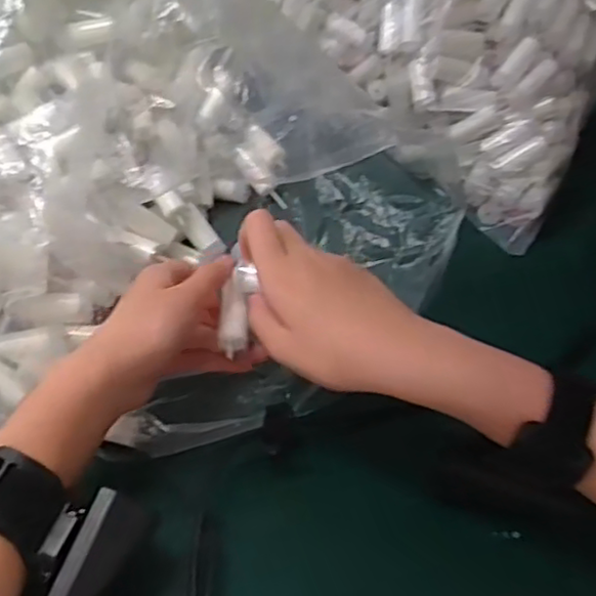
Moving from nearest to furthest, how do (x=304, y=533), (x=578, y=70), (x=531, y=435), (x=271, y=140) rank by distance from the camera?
(x=531, y=435), (x=304, y=533), (x=271, y=140), (x=578, y=70)

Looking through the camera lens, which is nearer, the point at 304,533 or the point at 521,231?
the point at 304,533

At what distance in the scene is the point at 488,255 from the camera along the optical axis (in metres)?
0.639

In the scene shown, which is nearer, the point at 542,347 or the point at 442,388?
the point at 442,388

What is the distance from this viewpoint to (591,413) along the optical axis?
0.346 metres

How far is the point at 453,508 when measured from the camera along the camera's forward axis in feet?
1.358

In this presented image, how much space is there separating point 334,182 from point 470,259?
0.160 metres

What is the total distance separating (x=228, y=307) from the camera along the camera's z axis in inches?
17.32

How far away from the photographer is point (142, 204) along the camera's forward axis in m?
0.517

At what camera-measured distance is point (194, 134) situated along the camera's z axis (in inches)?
23.29

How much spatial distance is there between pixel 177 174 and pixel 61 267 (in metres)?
0.160

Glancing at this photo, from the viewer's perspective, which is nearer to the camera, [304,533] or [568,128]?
[304,533]

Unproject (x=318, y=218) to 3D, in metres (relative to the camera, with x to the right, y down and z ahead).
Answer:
(0.017, -0.065, 0.568)

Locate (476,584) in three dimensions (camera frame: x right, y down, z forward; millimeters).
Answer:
(102, 165, 400)

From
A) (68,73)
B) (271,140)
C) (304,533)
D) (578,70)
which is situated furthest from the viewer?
(578,70)

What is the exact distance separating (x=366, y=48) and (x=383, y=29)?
23 mm

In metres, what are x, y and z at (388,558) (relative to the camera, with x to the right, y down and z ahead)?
(0.051, 0.149, 0.393)

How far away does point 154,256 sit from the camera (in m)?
0.493

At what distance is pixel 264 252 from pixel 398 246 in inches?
7.25

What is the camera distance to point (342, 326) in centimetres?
36.7

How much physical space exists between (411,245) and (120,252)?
0.734 feet

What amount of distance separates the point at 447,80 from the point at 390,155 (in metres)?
0.142

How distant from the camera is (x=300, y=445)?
16.21 inches
